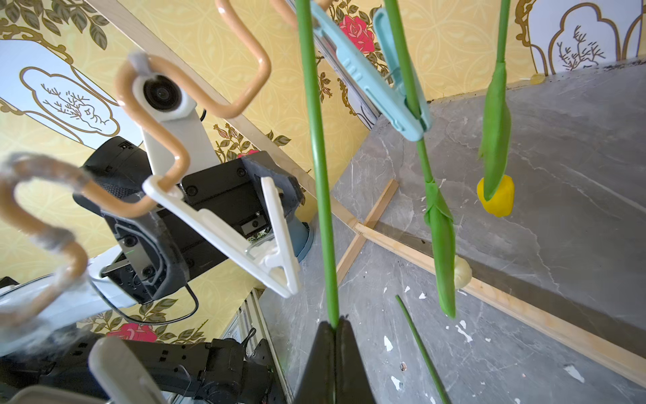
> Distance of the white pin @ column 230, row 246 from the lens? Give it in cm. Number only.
10.9
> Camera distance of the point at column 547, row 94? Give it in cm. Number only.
39.8
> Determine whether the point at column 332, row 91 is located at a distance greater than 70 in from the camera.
No.
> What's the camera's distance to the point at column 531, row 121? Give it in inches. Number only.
15.4
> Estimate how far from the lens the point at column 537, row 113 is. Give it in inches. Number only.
15.5
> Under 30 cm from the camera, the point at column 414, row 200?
No.
